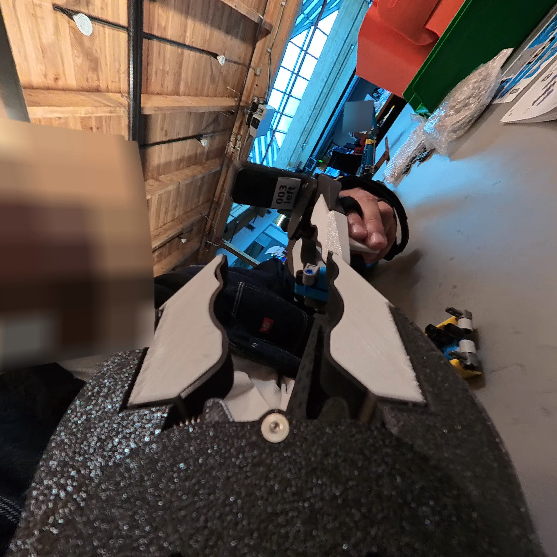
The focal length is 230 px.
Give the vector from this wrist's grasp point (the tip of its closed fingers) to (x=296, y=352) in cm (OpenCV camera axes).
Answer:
(4.0, 17.5, 35.5)

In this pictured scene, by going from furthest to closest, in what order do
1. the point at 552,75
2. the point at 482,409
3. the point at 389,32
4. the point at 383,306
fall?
1. the point at 389,32
2. the point at 552,75
3. the point at 383,306
4. the point at 482,409

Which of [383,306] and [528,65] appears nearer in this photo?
[383,306]

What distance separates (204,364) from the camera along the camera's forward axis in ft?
0.23

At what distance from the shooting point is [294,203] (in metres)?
0.29

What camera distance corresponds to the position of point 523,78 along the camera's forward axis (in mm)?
289

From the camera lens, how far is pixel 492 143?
26.8cm

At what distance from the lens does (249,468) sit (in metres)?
0.04

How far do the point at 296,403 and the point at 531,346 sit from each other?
235 millimetres

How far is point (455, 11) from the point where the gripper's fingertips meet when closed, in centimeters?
73.9

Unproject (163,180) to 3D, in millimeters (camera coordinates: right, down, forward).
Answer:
(-2021, -1731, 4106)

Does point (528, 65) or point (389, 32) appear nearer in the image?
point (528, 65)

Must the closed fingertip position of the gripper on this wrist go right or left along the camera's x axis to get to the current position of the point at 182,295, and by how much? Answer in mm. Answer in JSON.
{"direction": "left", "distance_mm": 40}

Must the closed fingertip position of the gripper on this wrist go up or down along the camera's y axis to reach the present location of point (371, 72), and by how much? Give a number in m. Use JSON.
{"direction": "up", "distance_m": 0.661}

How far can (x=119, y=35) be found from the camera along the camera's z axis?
242.9 centimetres

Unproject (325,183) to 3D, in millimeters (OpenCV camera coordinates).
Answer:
(44, -87, 214)

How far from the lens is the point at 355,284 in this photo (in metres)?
0.10

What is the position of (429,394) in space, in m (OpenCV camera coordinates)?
(0.040, 0.031, 0.062)

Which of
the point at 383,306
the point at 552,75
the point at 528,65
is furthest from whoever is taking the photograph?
the point at 528,65

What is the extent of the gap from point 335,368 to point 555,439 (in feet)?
0.34

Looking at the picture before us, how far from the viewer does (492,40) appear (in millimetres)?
363

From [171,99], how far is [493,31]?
4.12m

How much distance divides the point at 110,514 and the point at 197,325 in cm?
4.9

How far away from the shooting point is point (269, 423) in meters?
0.05

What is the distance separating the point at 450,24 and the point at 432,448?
78.9cm

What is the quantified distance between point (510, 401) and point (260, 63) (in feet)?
19.37
